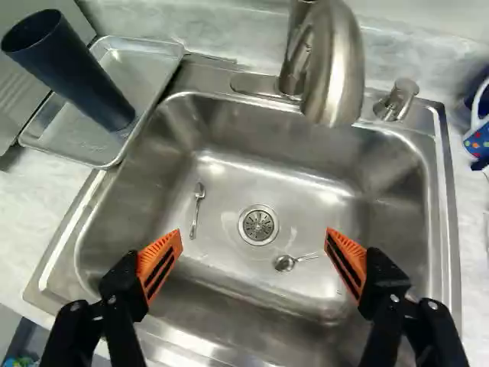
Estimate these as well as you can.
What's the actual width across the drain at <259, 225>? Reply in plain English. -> The width of the drain at <259, 225> is 10.6 centimetres.
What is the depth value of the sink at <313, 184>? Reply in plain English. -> In camera coordinates, the sink at <313, 184> has a depth of 52.0 centimetres.
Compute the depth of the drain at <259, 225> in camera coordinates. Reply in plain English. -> From where the picture was taken, the drain at <259, 225> is about 50.1 centimetres away.
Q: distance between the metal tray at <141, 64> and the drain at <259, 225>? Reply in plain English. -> The straight-line distance between the metal tray at <141, 64> and the drain at <259, 225> is 48.8 centimetres.
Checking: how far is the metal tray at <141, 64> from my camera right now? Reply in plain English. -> The range from the camera to the metal tray at <141, 64> is 42.9 centimetres.
